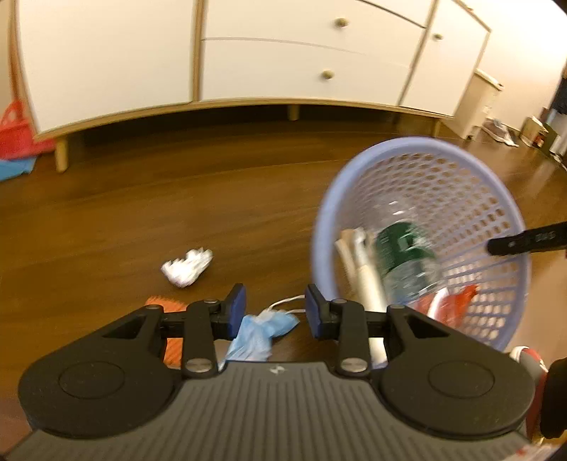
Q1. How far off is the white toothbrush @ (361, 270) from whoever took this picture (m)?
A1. I'd estimate 0.239 m.

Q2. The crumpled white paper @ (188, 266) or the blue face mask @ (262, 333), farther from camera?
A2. The crumpled white paper is the farther one.

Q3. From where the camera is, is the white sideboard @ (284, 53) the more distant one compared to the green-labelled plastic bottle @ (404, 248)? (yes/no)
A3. Yes.

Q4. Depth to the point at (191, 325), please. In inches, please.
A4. Depth: 3.2 in.

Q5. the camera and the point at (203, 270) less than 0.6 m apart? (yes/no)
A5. Yes.

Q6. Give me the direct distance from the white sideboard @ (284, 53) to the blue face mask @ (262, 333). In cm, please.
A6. Best guess: 53.5 cm.

